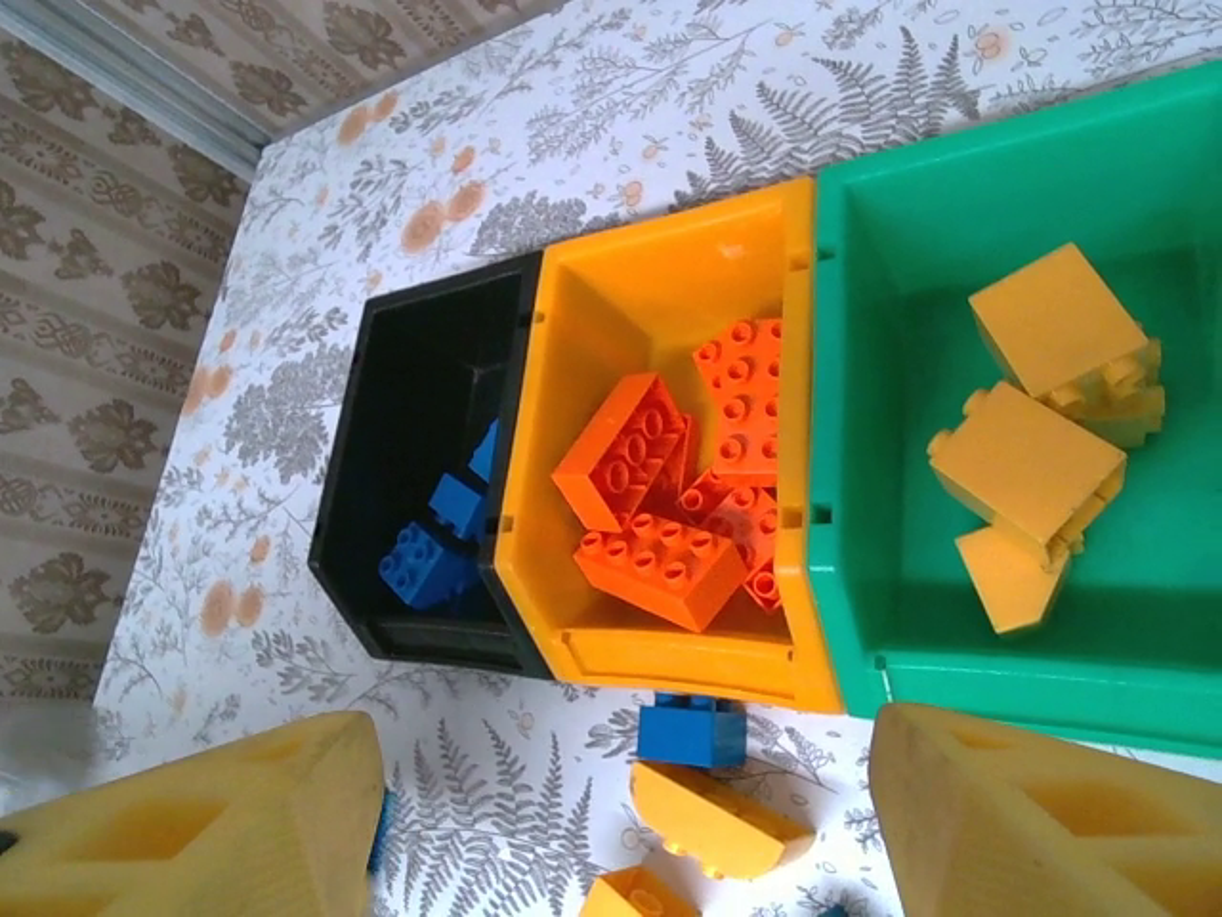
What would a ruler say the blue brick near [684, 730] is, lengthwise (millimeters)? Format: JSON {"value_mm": 41}
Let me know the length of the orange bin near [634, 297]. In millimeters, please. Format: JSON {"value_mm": 180}
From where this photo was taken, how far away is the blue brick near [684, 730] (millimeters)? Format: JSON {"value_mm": 274}
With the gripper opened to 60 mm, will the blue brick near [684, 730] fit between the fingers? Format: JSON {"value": true}
